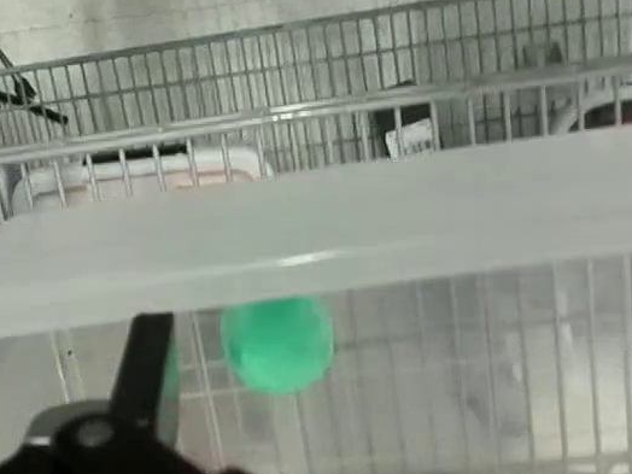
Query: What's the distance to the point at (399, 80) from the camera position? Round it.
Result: Maybe 1.14 m.
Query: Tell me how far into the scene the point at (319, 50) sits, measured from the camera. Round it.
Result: About 1.13 m.
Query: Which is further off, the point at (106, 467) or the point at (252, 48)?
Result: The more distant is the point at (252, 48).
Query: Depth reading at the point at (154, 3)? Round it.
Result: It's roughly 1.15 m from the lens.
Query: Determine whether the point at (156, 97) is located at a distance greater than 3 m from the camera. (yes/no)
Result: No.
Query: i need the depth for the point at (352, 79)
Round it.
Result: I'd estimate 1.14 m.
